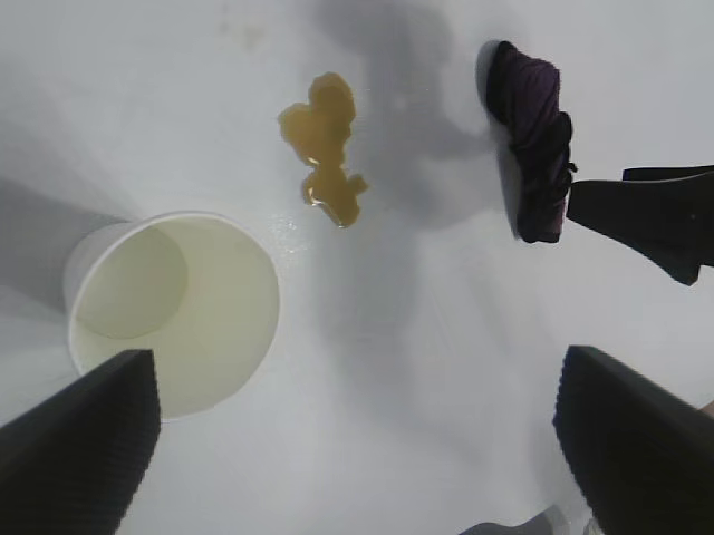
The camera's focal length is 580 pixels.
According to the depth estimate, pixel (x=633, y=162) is 45.1 centimeters from the camera.
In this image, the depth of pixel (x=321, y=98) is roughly 28.2 centimeters.
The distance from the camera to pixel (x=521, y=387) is 40.6 centimeters.
